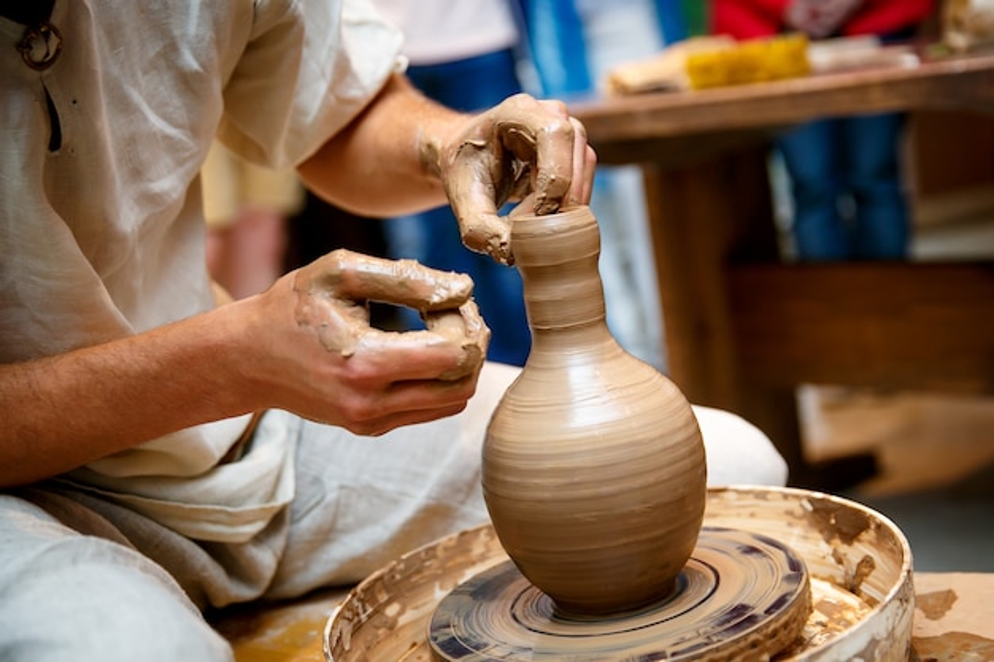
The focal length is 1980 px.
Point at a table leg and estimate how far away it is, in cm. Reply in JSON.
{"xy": [702, 305], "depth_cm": 389.7}
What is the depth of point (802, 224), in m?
4.974
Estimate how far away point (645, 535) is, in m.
1.962
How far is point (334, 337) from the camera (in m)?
1.911
